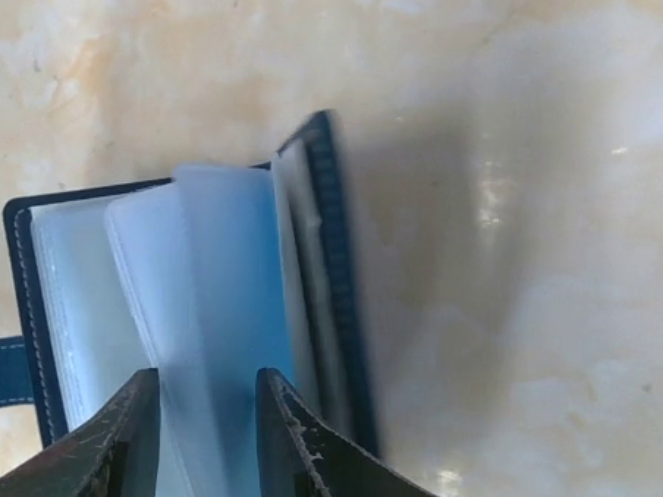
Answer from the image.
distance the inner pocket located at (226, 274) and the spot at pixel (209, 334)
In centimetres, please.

1.5 cm

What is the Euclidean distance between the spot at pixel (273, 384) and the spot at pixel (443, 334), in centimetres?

6.7 cm

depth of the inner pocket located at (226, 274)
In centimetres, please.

15.1 cm

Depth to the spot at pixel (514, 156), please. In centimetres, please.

16.9 cm

